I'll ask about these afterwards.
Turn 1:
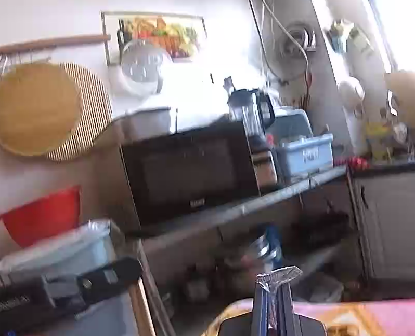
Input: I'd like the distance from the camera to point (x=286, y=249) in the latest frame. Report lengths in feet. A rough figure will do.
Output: 5 feet
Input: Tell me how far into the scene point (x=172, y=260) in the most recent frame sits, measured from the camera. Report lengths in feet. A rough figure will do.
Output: 4 feet
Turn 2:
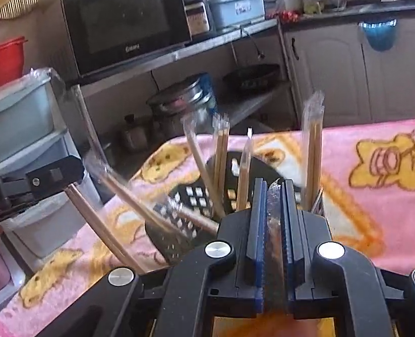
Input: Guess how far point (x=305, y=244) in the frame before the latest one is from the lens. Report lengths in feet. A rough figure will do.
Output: 5 feet
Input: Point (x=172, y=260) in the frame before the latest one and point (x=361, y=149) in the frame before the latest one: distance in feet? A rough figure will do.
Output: 4 feet
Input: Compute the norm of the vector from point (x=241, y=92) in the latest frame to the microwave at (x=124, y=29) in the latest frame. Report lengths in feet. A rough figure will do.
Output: 3 feet
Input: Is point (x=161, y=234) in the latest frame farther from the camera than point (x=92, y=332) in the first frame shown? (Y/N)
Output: N
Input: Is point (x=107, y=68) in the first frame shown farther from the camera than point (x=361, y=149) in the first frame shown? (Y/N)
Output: N
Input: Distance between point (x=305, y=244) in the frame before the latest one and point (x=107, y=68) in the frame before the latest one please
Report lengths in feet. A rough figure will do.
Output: 4 feet
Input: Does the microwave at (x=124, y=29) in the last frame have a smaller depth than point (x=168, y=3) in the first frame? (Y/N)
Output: Y
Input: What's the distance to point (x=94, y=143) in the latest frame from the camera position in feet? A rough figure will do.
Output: 3 feet
